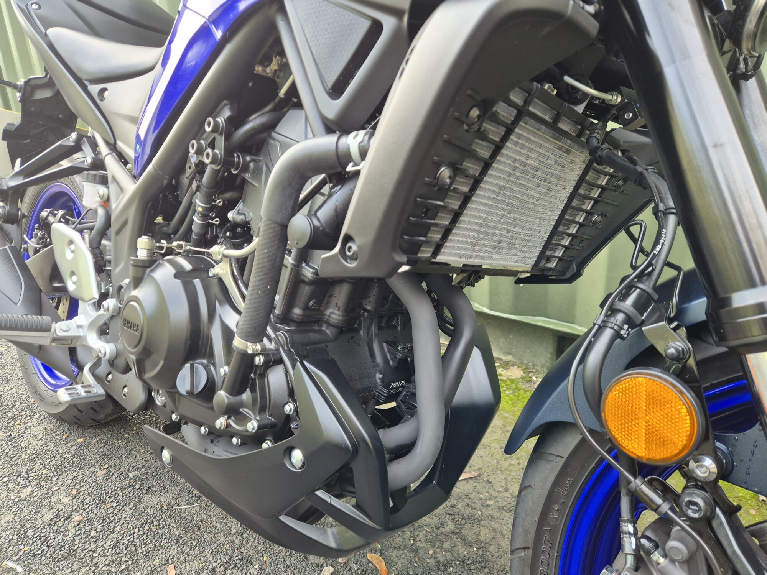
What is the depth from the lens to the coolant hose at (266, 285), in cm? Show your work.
Opposite edges: (355, 131), (217, 412)
True span across the view: about 30.4 cm
Span in the image = sqrt((355 - 217)^2 + (412 - 131)^2) = 313 px
Focal length: about 510 px
Distance from the camera = focal length * true span / span in the image = 510 * 30.4 / 313 = 49.5 cm
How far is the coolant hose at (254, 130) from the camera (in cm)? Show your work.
Opposite edges: (224, 147), (284, 111)
True span across the view: about 9.3 cm
Span in the image = sqrt((284 - 224)^2 + (147 - 111)^2) = 70 px
Distance from the camera = focal length * true span / span in the image = 510 * 9.3 / 70 = 67.8 cm
